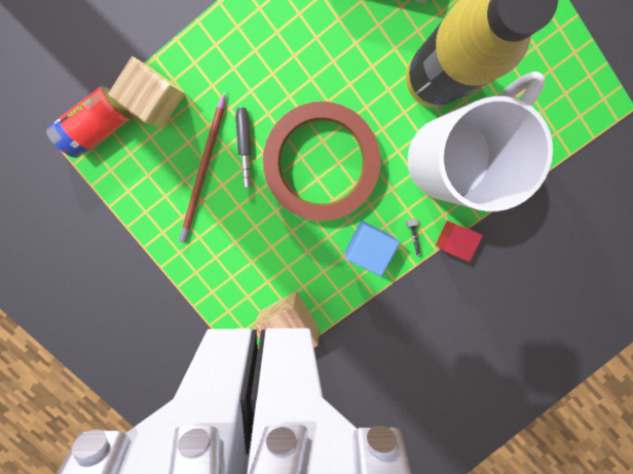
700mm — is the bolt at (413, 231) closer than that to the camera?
Yes
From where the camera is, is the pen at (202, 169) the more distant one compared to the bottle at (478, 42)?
Yes
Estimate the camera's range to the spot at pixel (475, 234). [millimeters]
Estimated at 352mm.
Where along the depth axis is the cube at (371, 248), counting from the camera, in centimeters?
Somewhere near 35cm.
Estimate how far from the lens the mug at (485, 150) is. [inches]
Roughly 14in from the viewpoint.
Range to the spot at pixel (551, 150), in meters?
Roughly 0.27m from the viewpoint.
